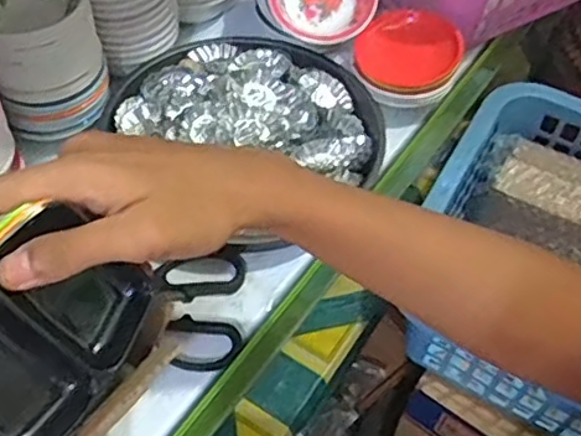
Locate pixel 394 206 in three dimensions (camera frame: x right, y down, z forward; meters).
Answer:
(0.054, -0.007, 0.387)

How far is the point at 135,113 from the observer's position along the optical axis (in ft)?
1.880

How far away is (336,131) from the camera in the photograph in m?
0.572

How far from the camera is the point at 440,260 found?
0.386 meters

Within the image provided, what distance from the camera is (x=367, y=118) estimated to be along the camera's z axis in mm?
592

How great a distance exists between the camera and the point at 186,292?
0.499 m

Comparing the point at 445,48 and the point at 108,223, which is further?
the point at 445,48

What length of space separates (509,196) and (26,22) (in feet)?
1.576

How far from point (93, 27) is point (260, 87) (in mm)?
138

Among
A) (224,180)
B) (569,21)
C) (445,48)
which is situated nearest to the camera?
(224,180)

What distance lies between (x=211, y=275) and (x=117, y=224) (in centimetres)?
20.4

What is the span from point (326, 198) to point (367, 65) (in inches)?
12.18

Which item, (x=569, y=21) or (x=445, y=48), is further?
(x=569, y=21)

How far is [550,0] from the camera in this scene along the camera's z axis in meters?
0.674

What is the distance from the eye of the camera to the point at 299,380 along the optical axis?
623 mm

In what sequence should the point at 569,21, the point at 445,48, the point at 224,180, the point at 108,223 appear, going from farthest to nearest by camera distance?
1. the point at 569,21
2. the point at 445,48
3. the point at 224,180
4. the point at 108,223

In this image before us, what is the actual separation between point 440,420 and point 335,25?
38.7 cm

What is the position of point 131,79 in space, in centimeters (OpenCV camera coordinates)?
(-13.2, -11.5, 58.9)

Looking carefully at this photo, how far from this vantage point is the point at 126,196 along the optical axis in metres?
0.316

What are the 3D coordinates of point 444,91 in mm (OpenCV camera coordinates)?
(127, -107, 607)

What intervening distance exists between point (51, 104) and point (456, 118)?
425 mm

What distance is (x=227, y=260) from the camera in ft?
1.699
